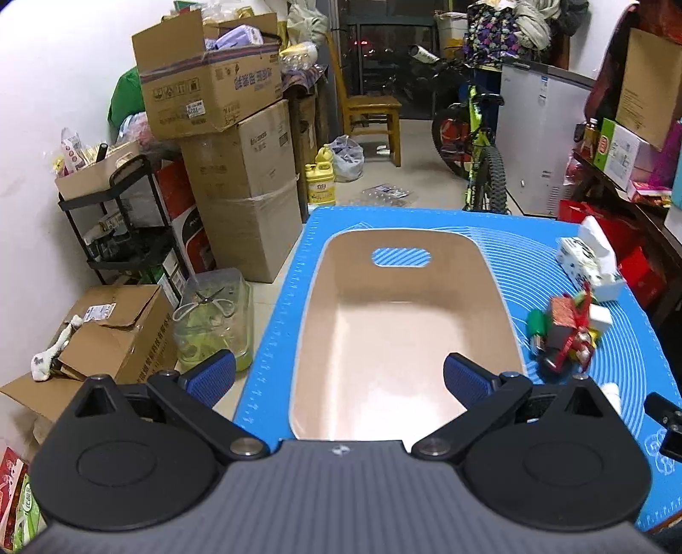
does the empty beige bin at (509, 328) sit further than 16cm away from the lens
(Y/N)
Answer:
Y
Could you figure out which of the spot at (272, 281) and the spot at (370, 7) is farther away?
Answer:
spot at (370, 7)
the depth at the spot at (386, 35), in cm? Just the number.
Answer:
237.8
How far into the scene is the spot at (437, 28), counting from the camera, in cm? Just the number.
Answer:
211.5
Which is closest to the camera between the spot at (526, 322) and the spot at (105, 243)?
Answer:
spot at (526, 322)
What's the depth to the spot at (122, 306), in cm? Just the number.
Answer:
81.3
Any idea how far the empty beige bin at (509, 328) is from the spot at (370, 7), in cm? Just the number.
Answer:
322.1
